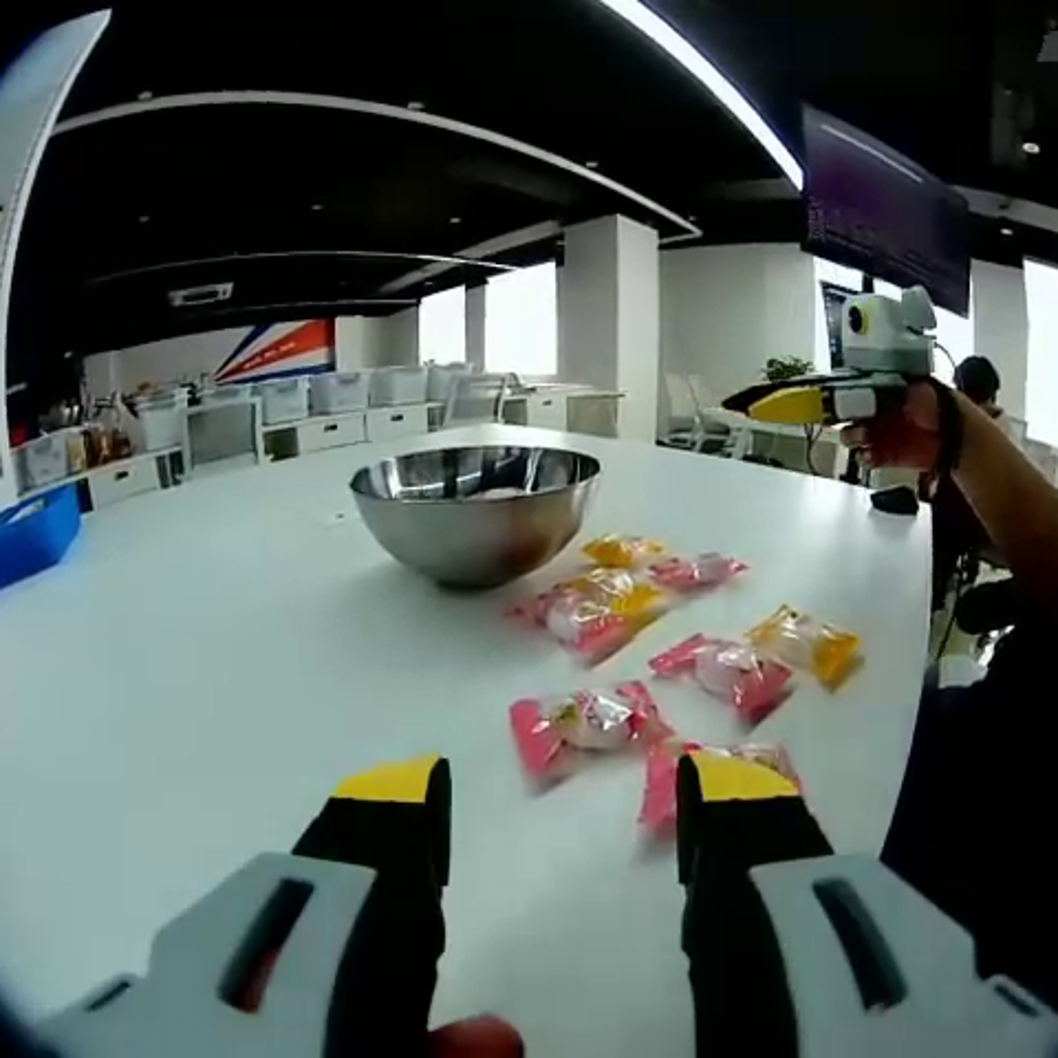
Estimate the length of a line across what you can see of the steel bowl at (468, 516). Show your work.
Actual size ≈ 15.2 cm
Opposite edges: (362, 517), (580, 517)
Size in the image = 580 − 362 = 218 px
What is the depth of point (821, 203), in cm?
62.6
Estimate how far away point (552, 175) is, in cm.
308.7
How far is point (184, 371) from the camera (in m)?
5.353
